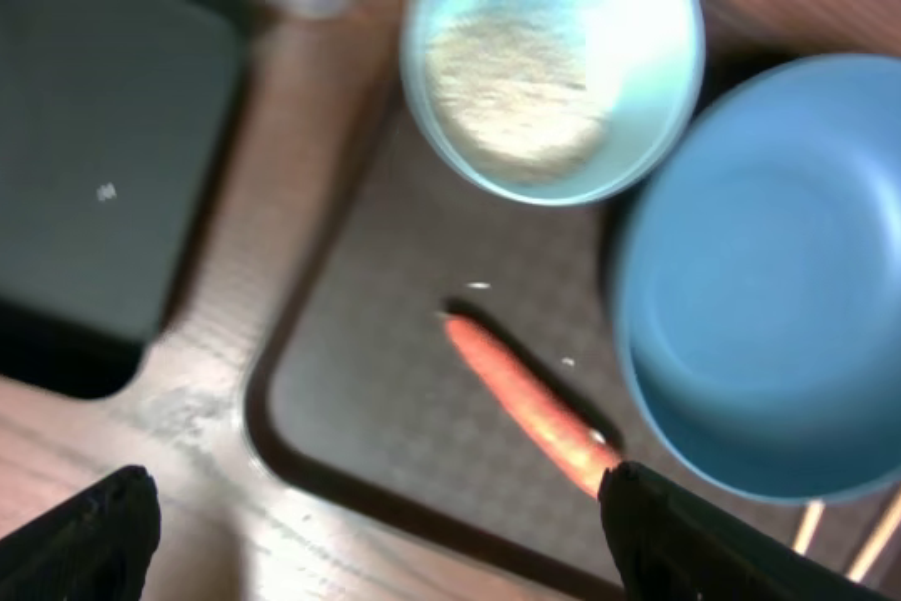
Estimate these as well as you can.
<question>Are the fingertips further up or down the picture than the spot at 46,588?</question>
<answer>Up</answer>
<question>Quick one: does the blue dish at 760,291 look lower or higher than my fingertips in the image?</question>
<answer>Higher</answer>
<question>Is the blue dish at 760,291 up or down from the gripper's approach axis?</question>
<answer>Down</answer>
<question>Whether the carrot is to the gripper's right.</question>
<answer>Yes</answer>
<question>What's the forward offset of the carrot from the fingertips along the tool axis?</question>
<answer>138 millimeters</answer>
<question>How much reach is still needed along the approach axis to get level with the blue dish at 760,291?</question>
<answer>189 millimeters</answer>
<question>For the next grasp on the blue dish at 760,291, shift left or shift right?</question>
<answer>Right</answer>
